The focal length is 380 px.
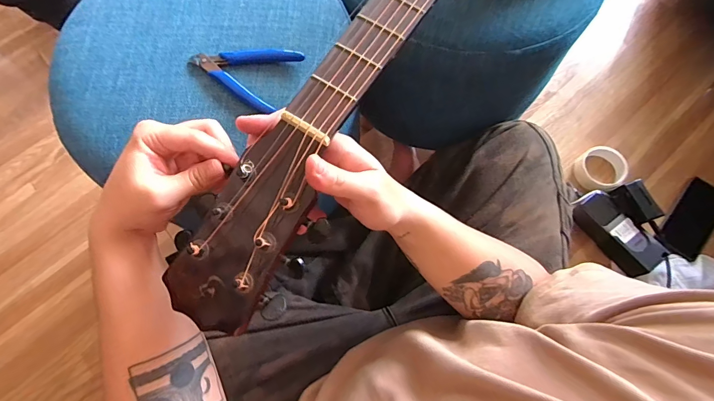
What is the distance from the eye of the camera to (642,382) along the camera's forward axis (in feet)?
0.745

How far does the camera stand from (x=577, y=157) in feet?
2.434

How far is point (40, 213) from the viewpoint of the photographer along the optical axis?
78.4 centimetres

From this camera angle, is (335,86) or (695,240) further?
(695,240)

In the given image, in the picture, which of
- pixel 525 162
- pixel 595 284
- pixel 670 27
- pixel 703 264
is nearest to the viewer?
pixel 595 284

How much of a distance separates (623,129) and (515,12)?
1.589ft

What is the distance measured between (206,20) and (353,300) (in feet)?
1.412

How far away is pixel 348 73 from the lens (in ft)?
0.974

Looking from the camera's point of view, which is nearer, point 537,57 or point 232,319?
point 232,319

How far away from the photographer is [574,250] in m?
0.732

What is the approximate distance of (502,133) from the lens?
53.4cm

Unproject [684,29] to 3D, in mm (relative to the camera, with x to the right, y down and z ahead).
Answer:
(705, -369, 810)

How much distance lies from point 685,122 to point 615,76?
6.12 inches

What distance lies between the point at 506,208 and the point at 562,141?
1.177 feet

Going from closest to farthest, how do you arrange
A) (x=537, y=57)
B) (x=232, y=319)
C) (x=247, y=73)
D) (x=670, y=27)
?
1. (x=232, y=319)
2. (x=247, y=73)
3. (x=537, y=57)
4. (x=670, y=27)

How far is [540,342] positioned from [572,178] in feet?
1.828

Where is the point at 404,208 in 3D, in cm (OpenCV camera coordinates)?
(4.2, 0.7, 33.7)

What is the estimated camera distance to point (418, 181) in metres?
0.598

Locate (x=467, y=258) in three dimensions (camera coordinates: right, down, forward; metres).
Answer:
(0.112, 0.059, 0.384)

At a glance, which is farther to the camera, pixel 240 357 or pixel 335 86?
pixel 240 357

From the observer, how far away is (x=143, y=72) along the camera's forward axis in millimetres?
405

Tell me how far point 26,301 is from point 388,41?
0.852 m

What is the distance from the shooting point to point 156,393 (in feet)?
1.064
